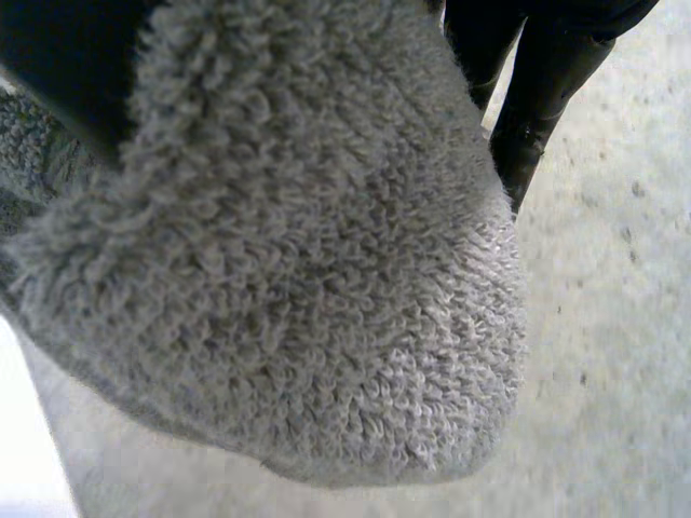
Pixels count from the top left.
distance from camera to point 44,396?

The estimated depth of point 44,396 from the camera is 16.7 in.

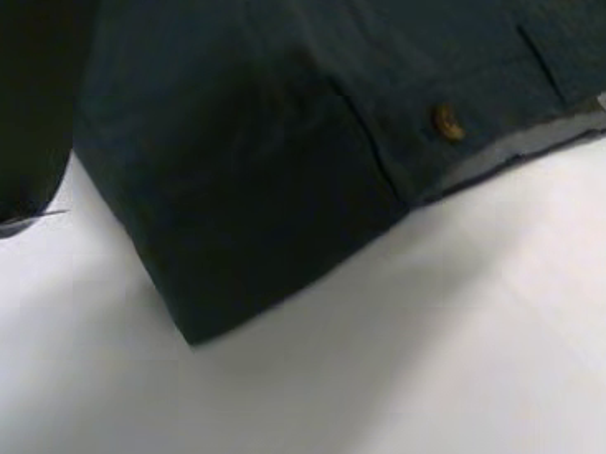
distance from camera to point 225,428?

The estimated depth of point 225,428 from the camera is 7.6 in.

